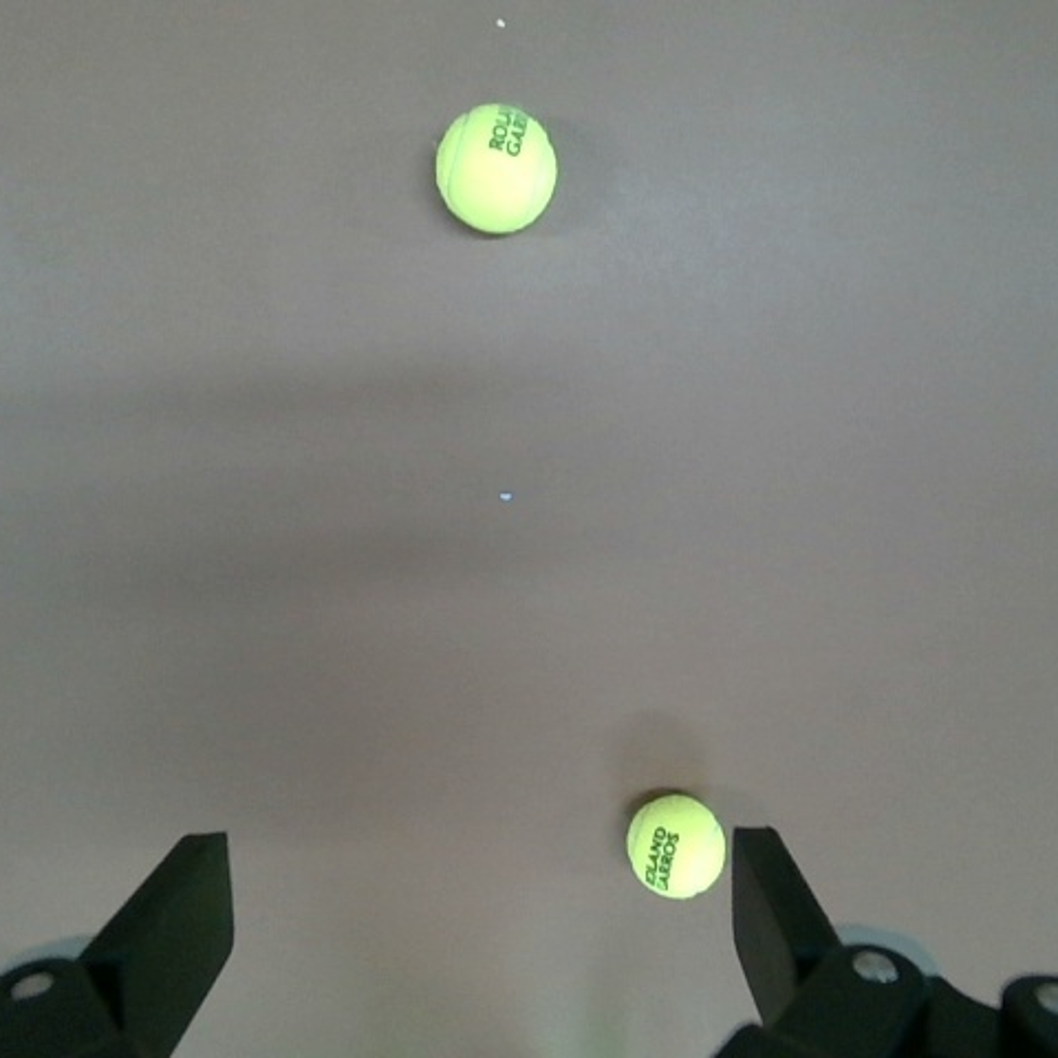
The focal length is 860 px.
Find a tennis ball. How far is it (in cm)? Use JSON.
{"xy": [497, 164], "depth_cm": 45.7}
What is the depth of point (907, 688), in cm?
61.2
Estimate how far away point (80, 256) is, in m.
0.522
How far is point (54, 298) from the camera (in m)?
0.528
